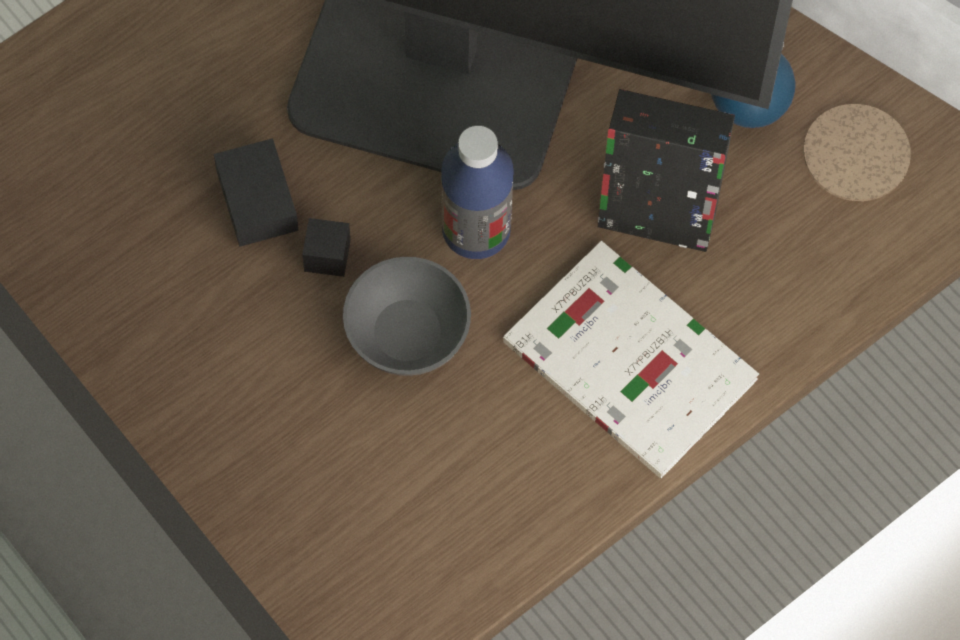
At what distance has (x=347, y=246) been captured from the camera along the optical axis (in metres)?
2.36

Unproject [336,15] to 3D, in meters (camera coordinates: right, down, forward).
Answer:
(-0.121, -0.258, 2.451)

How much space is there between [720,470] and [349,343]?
762 mm

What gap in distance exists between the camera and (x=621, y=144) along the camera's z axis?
88.23 inches

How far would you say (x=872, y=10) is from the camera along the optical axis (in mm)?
2393

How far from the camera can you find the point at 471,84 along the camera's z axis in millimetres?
2426

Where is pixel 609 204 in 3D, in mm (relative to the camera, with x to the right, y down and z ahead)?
(105, -93, 2341)

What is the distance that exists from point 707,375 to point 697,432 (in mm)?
50

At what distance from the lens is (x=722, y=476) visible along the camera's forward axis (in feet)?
9.84

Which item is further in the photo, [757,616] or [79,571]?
[757,616]

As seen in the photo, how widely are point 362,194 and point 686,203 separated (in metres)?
0.28

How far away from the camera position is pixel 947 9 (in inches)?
91.87

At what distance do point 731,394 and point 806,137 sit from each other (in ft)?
0.81

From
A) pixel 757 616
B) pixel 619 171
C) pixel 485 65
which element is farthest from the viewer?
pixel 757 616

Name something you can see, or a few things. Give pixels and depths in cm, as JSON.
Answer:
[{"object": "coaster", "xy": [857, 152], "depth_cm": 241.1}, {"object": "cube", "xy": [326, 247], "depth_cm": 233.9}]

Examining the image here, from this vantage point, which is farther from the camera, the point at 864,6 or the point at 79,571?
the point at 79,571

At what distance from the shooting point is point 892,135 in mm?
2418

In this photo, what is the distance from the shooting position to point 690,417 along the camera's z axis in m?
2.31
